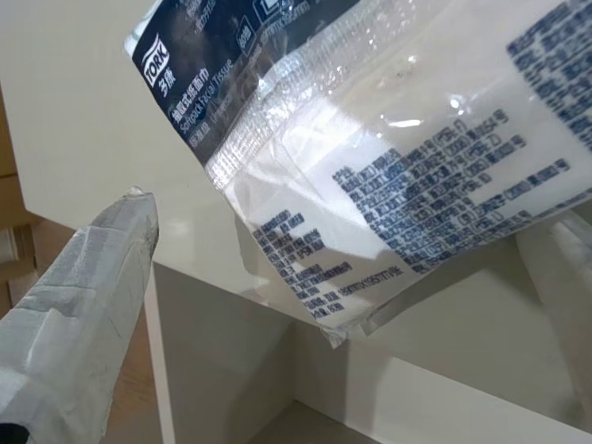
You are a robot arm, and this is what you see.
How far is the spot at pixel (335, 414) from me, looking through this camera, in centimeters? around 47.5 cm
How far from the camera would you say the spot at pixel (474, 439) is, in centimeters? around 39.5 cm
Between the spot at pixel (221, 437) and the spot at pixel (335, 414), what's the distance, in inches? around 4.4 in
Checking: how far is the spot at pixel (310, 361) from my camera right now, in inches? around 18.9 in
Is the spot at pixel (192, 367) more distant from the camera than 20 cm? yes
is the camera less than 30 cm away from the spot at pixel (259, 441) no
